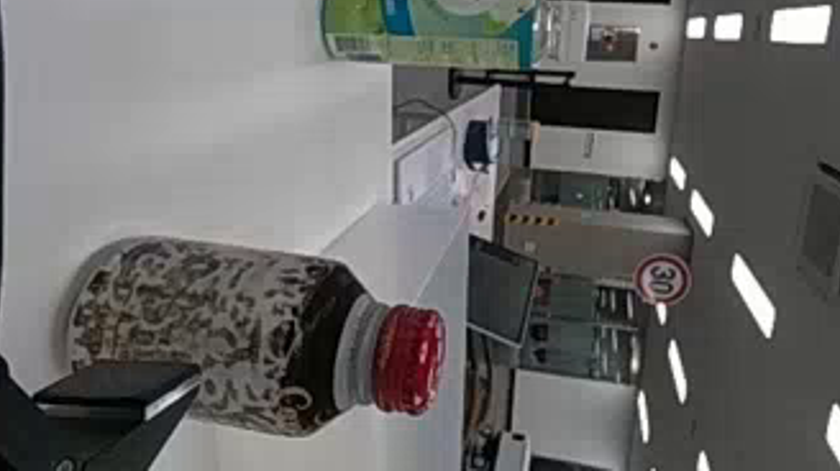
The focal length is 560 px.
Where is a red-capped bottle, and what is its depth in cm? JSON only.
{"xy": [303, 349], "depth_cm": 17.9}
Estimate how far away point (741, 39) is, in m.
6.299
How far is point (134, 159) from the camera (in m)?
0.232
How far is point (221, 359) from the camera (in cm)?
17.9
